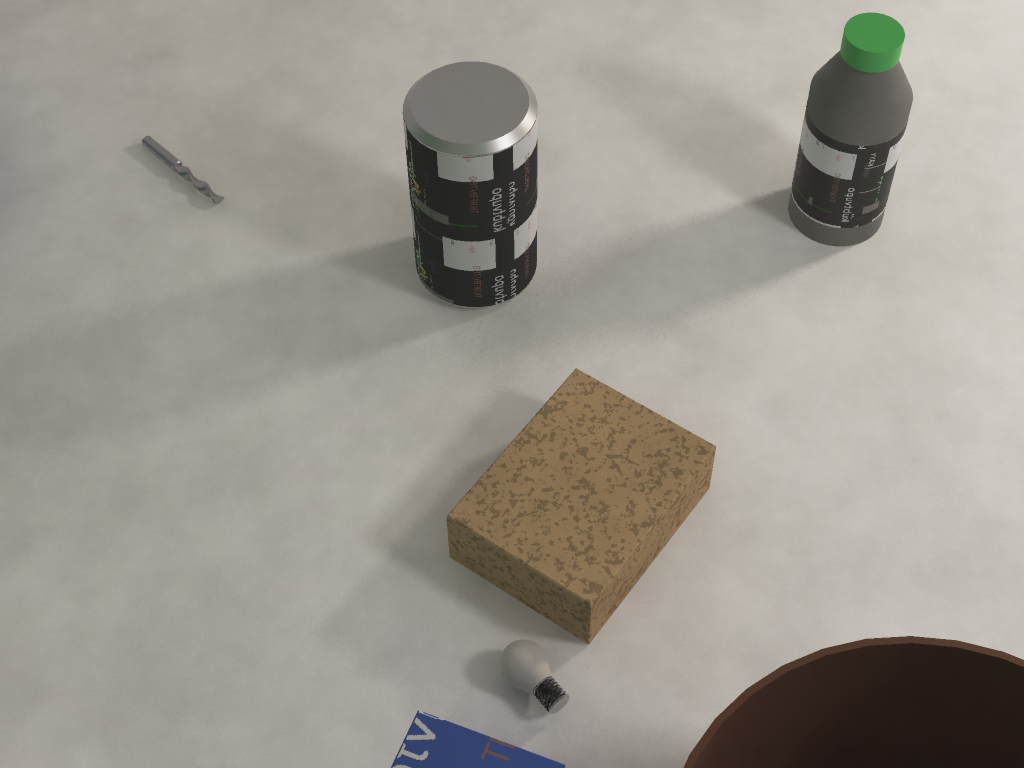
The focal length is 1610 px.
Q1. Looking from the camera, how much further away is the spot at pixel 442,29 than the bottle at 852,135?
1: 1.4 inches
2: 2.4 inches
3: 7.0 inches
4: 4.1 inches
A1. 3: 7.0 inches

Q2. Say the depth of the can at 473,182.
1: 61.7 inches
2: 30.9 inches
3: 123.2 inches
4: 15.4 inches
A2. 2: 30.9 inches

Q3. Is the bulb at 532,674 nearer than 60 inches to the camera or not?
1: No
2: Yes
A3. 2: Yes

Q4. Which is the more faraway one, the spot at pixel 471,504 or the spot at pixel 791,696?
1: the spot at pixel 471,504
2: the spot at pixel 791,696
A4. 1: the spot at pixel 471,504

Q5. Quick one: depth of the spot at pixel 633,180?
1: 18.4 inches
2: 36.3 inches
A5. 2: 36.3 inches

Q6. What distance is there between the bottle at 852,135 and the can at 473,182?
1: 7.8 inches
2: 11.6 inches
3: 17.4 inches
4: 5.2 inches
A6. 1: 7.8 inches

